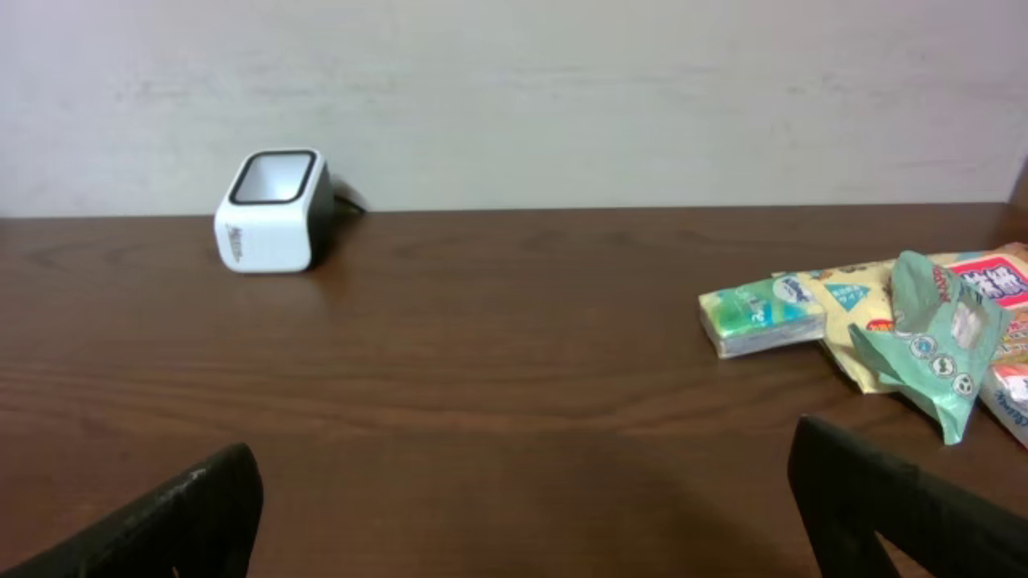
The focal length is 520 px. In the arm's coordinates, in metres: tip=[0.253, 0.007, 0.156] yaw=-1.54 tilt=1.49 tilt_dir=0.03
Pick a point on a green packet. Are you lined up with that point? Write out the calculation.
Green packet: at (929, 358)
Going straight down, the gripper lands: below the image
Gap right in the image ≈ 0.255 m
Gap up in the image ≈ 0.190 m
Image right, in the arm's axes = (cos(yaw), sin(yaw)) = (cos(-1.54), sin(-1.54)) = (0.031, -1.000)
Image up, in the arm's axes = (-sin(yaw), cos(yaw)) = (1.000, 0.031)
Move = gap right × image right + gap up × image up = 0.255 × (0.031, -1.000) + 0.190 × (1.000, 0.031) = (0.198, -0.249) m
New position = tip + move = (0.253, 0.007) + (0.198, -0.249) = (0.451, -0.242) m
Distance to move = √(0.198² + (-0.249)²) = 0.318 m
Lined up (within 0.02 m)? 0.318 ≥ 0.02, so no
